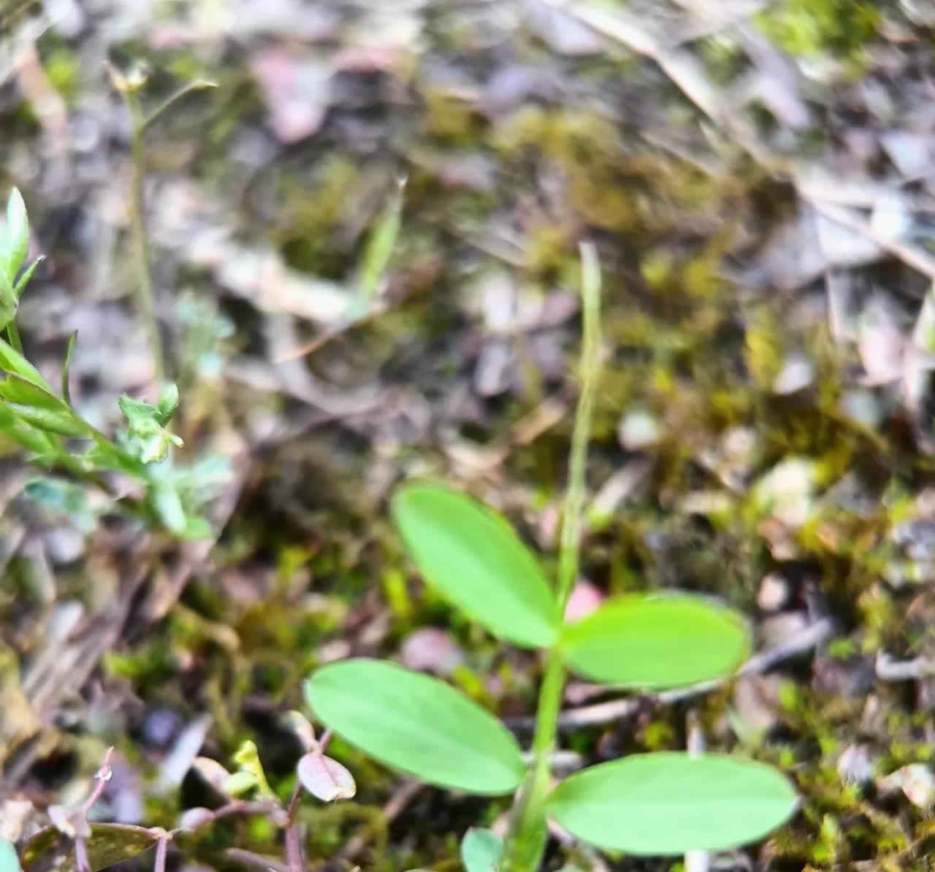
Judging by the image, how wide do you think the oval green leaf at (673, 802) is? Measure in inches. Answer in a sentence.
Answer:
A gripper closing on the oval green leaf at (673, 802) needs an opening of about 0.2in.
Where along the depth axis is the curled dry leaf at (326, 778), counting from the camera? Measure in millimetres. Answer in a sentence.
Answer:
The curled dry leaf at (326, 778) lies at roughly 84mm from the camera.
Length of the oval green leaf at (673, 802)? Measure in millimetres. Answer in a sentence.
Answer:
Along its longest axis, the oval green leaf at (673, 802) measures 13mm.
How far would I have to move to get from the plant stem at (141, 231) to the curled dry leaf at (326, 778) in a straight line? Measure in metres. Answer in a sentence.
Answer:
In the real scene, the plant stem at (141, 231) and the curled dry leaf at (326, 778) are separated by 0.050m, point to point.
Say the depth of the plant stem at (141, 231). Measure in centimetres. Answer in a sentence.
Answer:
Along the camera's viewing axis, the plant stem at (141, 231) is 11.1cm out.
